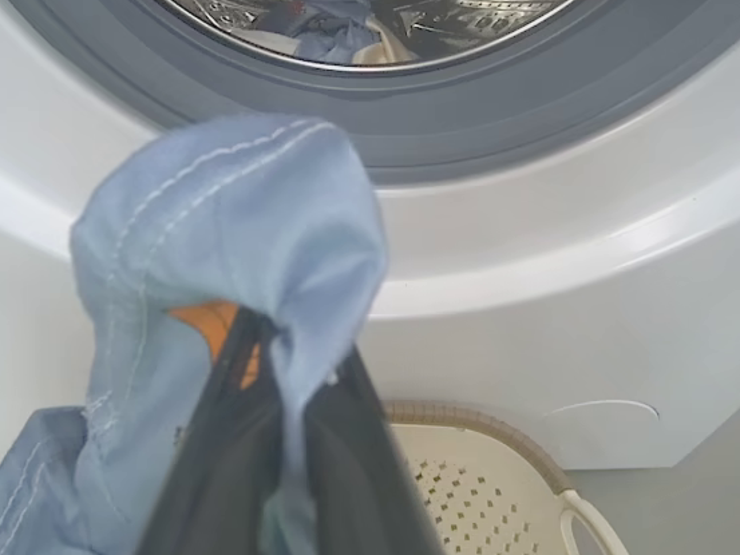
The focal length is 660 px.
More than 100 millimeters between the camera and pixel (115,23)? yes
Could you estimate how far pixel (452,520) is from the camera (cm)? 45.1 centimeters
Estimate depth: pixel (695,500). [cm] 52.3 centimeters
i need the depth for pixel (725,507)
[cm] 52.2 centimeters
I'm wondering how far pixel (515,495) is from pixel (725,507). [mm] 210 millimeters
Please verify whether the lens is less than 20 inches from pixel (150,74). yes
